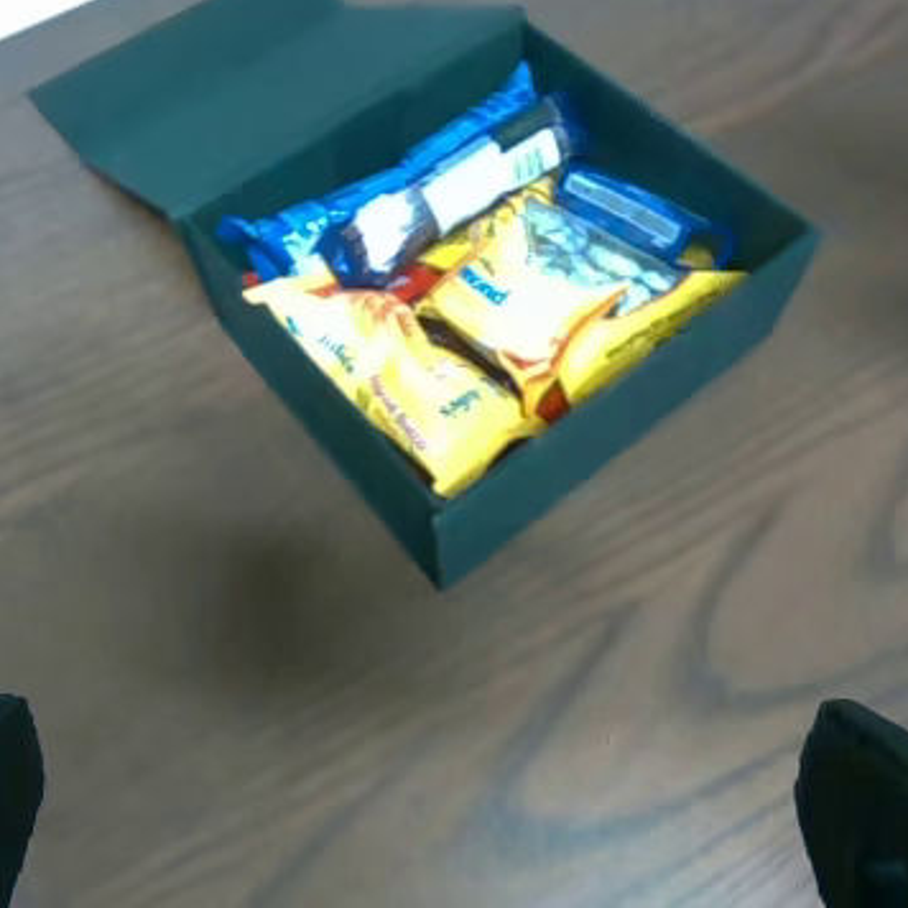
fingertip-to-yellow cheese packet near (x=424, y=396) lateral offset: right by 5 mm
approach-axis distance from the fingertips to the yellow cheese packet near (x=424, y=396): 214 mm
